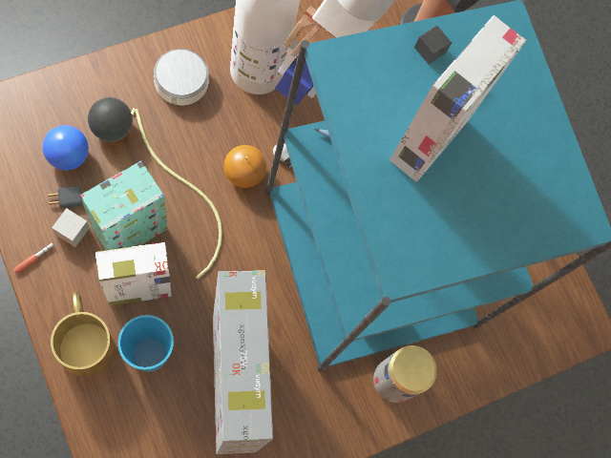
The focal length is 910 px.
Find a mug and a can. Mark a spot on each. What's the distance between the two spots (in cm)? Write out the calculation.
Mug: pixel (82, 342), depth ≈ 130.1 cm
Can: pixel (180, 76), depth ≈ 140.4 cm
Offset across the image ≈ 41.9 cm
Depth offset = 140.4 - 130.1 = 10.3 cm
Straight-line distance = √(offset across the image² + depth offset²) = √(41.9² + 10.3²) = 43.1 cm
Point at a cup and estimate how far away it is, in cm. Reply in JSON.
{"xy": [145, 343], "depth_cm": 131.2}
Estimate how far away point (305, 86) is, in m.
1.266
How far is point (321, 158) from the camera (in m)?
1.163
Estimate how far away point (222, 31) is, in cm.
147.4
